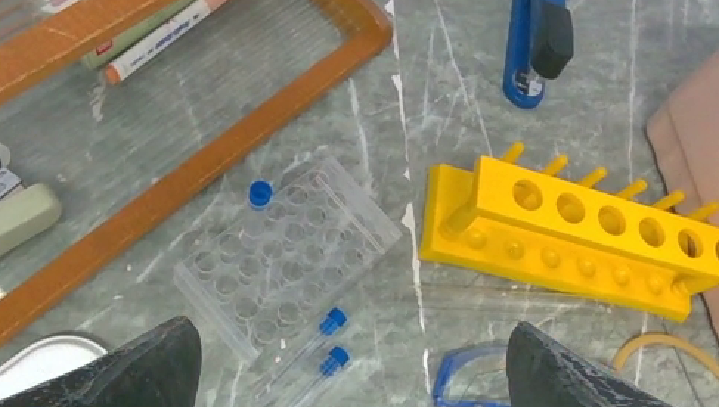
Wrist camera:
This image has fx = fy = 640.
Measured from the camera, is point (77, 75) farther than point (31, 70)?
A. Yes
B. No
A. Yes
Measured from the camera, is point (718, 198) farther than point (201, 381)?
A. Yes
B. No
A. Yes
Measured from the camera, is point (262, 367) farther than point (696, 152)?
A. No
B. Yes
A. No
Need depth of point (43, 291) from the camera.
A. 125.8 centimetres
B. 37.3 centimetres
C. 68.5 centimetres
B. 37.3 centimetres
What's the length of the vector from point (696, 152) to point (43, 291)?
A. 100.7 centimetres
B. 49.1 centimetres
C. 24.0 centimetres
B. 49.1 centimetres
